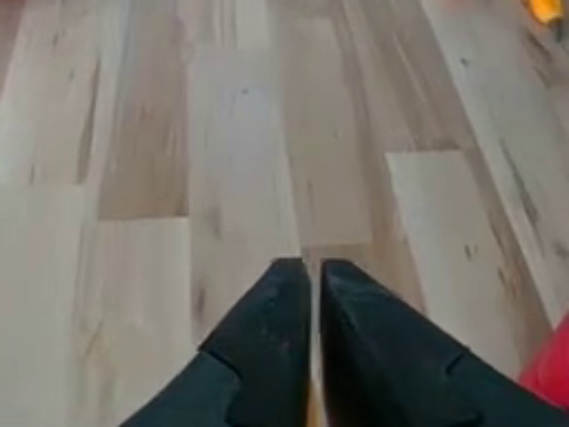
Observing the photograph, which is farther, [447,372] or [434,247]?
[434,247]

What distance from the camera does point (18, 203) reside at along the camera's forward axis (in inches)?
11.64

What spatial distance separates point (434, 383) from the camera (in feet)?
0.23

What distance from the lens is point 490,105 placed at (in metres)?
0.34

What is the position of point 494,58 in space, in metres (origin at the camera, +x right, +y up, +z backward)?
(0.106, 0.079, -0.367)

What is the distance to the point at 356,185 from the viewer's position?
1.012 feet

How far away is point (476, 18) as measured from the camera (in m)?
0.39

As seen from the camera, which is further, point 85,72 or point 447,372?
point 85,72

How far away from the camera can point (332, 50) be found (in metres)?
0.37

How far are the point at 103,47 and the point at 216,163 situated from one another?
4.06 inches

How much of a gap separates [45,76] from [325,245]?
168mm

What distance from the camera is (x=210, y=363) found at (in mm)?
72

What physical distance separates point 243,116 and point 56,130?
8.6 cm

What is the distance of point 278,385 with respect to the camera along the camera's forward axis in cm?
6.7

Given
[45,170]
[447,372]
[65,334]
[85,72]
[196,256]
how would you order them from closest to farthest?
[447,372] < [65,334] < [196,256] < [45,170] < [85,72]

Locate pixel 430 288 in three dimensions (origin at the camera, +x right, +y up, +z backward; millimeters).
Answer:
(54, -28, -276)

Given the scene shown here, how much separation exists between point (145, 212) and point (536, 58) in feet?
0.70

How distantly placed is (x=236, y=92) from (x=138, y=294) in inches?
4.74

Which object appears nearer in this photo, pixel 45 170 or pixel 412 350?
pixel 412 350

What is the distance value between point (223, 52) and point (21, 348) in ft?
0.59

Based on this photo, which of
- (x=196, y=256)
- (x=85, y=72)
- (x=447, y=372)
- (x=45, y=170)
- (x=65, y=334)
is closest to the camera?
(x=447, y=372)

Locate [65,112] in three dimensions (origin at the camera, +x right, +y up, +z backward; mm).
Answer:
(-103, 48, -332)

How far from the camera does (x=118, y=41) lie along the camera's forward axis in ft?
1.21
